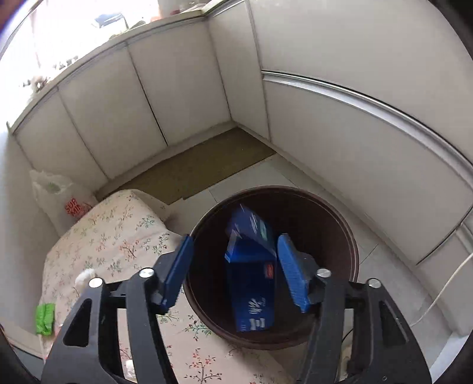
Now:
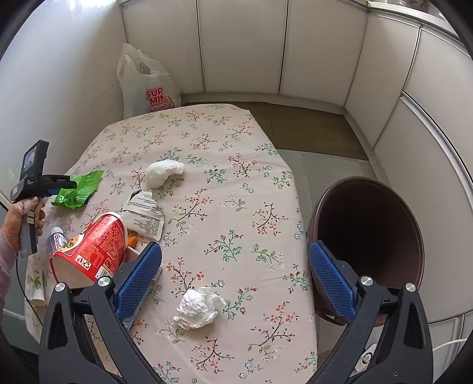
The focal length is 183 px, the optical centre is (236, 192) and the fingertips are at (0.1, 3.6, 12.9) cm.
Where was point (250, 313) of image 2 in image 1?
[177, 366]
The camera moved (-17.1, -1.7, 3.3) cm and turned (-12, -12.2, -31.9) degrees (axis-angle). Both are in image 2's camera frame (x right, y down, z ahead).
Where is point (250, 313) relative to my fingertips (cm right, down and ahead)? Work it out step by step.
Same point in image 1: (177, 366)
Lens distortion: too large to triangulate
Depth: about 19.4 cm
Right of the camera: about 1.7 cm
Down from the camera: about 15.3 cm
Offset = (right, down, depth) - fingertips = (1.7, 15.3, 19.4) - (0.1, 3.6, 12.9) = (1.6, 11.7, 6.5) cm
Between the fingers? no
